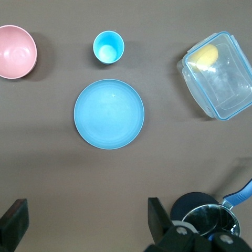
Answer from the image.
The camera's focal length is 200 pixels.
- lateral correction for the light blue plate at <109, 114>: right
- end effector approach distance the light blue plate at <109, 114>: 44.4 cm
